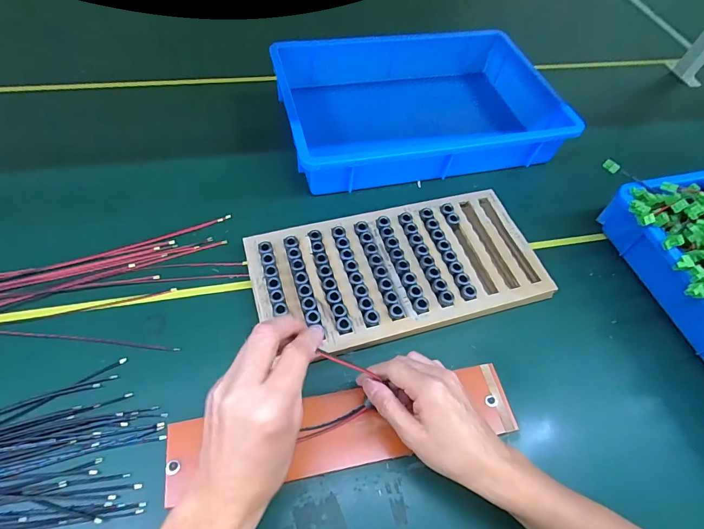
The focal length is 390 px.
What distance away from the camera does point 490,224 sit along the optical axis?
1.742 ft

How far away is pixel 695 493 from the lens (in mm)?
400

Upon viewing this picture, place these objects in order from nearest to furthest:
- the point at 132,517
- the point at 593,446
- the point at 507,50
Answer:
the point at 132,517
the point at 593,446
the point at 507,50

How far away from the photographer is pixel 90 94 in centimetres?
71.4

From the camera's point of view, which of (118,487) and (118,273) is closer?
(118,487)

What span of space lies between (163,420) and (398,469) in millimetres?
240

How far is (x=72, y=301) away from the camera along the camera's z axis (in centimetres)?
45.0

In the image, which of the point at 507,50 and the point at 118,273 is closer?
the point at 118,273

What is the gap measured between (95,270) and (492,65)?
72.4 cm

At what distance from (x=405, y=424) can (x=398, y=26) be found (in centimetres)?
120.1

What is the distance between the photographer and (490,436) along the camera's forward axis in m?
0.338

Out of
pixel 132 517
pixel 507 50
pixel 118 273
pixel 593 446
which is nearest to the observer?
pixel 132 517

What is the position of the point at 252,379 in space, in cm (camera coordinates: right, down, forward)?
(-6.9, 8.0, 27.0)

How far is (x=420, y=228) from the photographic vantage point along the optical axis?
0.510 m

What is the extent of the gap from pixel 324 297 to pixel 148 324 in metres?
0.201

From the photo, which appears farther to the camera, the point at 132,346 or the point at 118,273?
the point at 118,273

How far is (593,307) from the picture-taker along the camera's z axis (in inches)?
19.32

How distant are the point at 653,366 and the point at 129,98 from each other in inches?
35.81

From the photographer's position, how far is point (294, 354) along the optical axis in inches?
11.51

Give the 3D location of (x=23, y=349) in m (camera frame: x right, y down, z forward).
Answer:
(-0.346, 0.089, 0.409)

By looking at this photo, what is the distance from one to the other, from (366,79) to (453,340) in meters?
0.508

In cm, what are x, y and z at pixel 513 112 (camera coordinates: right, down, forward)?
(28.5, -26.9, 68.8)

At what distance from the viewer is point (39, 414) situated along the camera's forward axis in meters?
0.380
